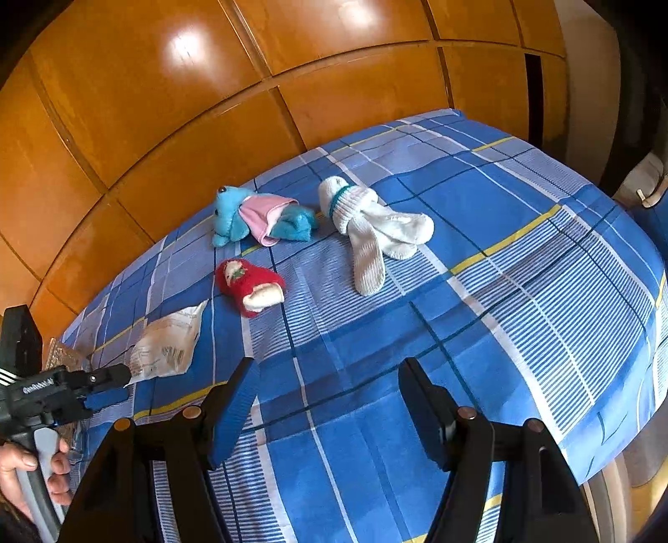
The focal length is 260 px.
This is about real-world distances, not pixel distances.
the spot at pixel (119, 237) / the spot at pixel (189, 338) distance ... 42.5 centimetres
foreground pick, the spot at pixel (119, 237) vs the spot at pixel (189, 338) ... The spot at pixel (189, 338)
nearer of the spot at pixel (216, 205) and the spot at pixel (137, 217) ... The spot at pixel (216, 205)
further back: the spot at pixel (221, 229) or the spot at pixel (345, 286) ... The spot at pixel (221, 229)
distance from camera to the spot at pixel (461, 111) ... 46.5 centimetres
the spot at pixel (216, 205) distance from the spot at pixel (461, 111) ... 61.8 centimetres
